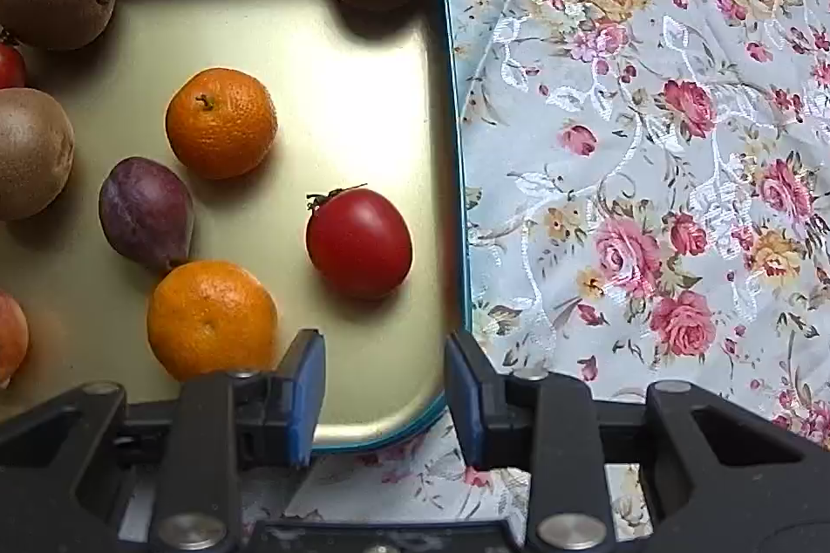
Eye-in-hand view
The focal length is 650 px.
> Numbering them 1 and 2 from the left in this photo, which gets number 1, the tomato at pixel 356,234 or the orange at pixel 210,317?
The orange
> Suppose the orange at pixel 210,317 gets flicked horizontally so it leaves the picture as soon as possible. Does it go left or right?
Left
